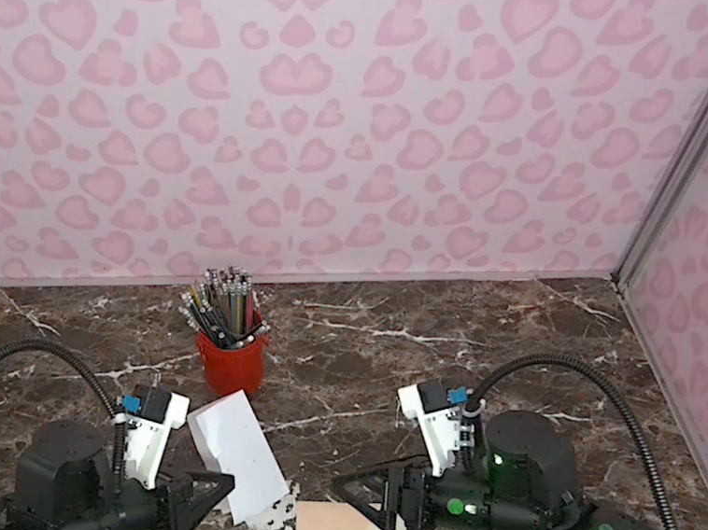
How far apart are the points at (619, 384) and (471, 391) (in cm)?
54.7
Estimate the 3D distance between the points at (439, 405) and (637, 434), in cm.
17.8
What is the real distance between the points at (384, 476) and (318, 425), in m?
0.382
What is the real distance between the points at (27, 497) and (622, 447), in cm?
85.1
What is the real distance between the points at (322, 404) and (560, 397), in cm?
36.6
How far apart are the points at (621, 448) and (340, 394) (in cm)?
41.2
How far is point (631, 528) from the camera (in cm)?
57.3
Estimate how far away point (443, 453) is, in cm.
68.3
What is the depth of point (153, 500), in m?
0.636
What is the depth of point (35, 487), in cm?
54.4
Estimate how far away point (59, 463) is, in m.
0.542
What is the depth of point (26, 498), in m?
0.552
